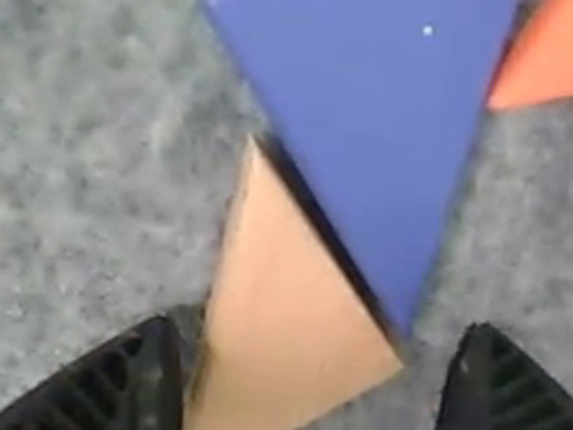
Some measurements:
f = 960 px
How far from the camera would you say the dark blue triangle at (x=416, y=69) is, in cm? 10.7 centimeters
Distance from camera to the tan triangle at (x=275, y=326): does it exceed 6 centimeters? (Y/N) Y
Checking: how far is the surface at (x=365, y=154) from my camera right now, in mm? 110 millimeters
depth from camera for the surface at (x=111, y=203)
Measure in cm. 11.7 centimeters
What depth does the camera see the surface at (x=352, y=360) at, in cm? 11.8 centimeters
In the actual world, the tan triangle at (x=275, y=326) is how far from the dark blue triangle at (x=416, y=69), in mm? 35 millimeters
